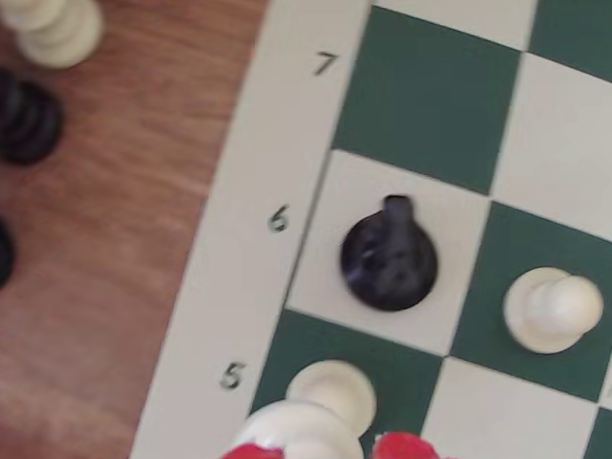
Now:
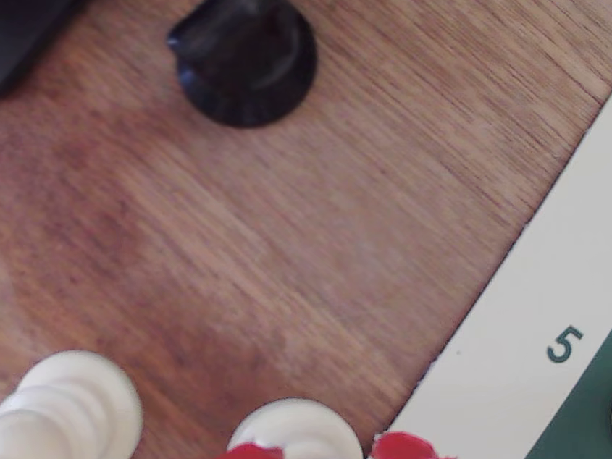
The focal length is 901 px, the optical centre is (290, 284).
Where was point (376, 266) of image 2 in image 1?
[87, 358]
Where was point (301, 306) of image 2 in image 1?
[50, 396]
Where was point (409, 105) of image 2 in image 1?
[79, 247]
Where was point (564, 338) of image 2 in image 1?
[231, 371]
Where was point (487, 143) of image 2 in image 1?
[135, 256]
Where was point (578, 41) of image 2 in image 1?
[183, 161]
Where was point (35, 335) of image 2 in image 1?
out of view
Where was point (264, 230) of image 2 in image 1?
[15, 355]
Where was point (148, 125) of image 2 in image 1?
out of view
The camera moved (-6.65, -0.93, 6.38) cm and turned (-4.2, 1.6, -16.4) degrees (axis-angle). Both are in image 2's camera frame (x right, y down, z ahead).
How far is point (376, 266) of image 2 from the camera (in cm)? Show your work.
In image 1: (87, 358)
Lens distortion: small
With the camera's turn undone = (87, 358) rotated by (4.2, -1.6, 16.4) degrees = (58, 229)
Shift in x = 58 - 376 = -318 px
Pixels from centre = 58 - 290 = -232 px
Depth = (focal length · move right - pixels from centre · move ahead) / shift = (901 · (-6.65) - (-232) · 6.38) / (-318) = (-5991.65 - (-1480.16)) / (-318) = -4511.49 / (-318) = 14.2 cm
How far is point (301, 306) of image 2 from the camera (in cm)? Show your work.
In image 1: (50, 396)
Lens distortion: too large to triangulate
Depth by eye ≈ 13.8 cm
